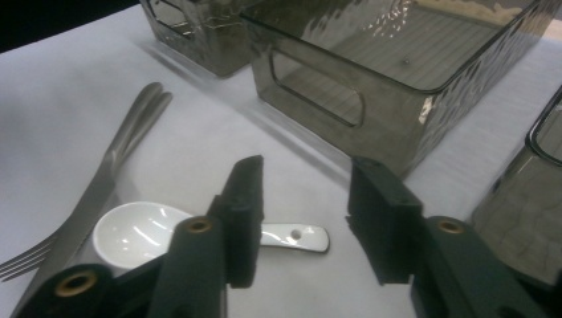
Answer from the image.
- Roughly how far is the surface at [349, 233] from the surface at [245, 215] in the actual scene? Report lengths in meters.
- about 0.119 meters
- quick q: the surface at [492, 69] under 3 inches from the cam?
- no
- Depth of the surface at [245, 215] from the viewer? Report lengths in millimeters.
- about 73 millimeters
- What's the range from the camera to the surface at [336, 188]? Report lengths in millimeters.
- about 197 millimeters
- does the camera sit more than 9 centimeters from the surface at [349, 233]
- yes
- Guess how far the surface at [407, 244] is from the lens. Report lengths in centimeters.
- about 7.3 centimeters
